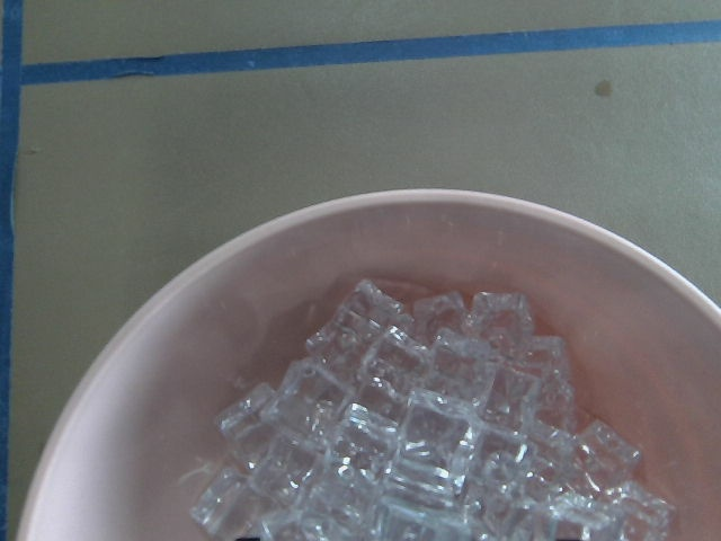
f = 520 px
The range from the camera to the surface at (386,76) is 24.4 centimeters.
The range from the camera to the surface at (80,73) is 24.6 centimeters.
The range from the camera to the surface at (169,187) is 23.9 centimeters.
